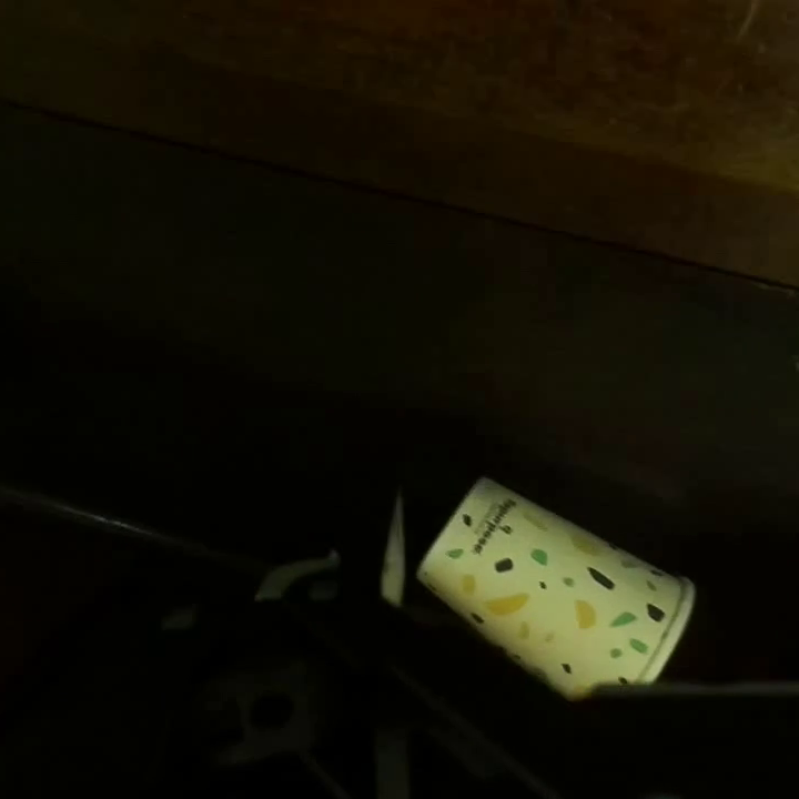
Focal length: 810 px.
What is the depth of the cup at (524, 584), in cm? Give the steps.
Physical size: about 11.2 cm
Endpoints: (434, 539), (670, 658)
Apparent size = sqrt((670 - 434)^2 + (658 - 539)^2) = 264 px
Depth = focal length * physical size / apparent size = 810 * 11.2 / 264 = 34.4 cm
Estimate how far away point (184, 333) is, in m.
0.426
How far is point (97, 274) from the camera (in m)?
0.423
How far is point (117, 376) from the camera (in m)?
0.446
